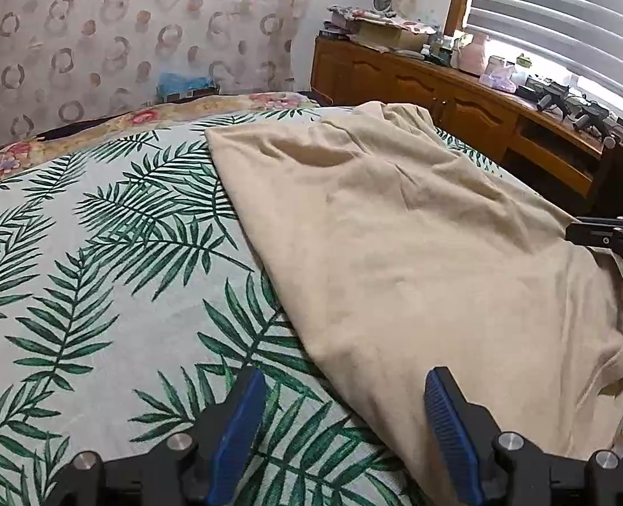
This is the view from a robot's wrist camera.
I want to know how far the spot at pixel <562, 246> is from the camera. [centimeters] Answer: Approximately 22 centimeters
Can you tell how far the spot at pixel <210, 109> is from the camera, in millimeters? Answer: Approximately 1219 millimeters
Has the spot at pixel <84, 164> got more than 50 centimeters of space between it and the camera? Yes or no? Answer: No
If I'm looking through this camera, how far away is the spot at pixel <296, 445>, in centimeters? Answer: Approximately 13 centimeters
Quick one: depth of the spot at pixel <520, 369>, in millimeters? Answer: Approximately 138 millimeters
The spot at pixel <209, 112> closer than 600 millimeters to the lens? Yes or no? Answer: No
